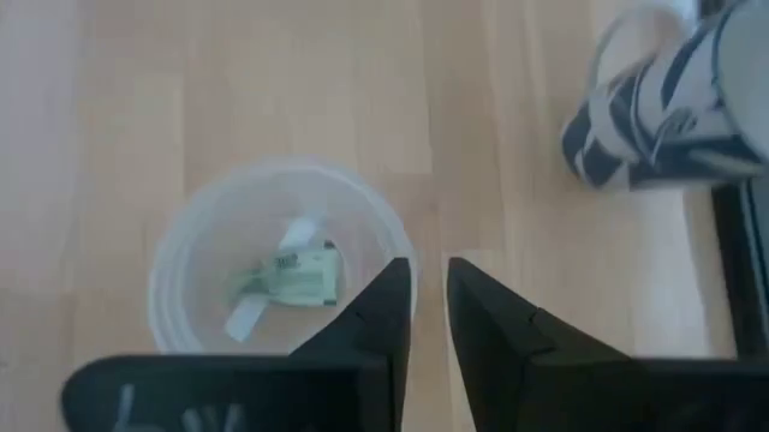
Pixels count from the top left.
> In the image from the wrist camera, what shift lines the gripper up on the blue-and-white patterned cup? A rough figure will do.
13 cm to the right, 3 cm up.
> what is distance of the blue-and-white patterned cup to the camera
A rough figure will do.
Roughly 19 cm.
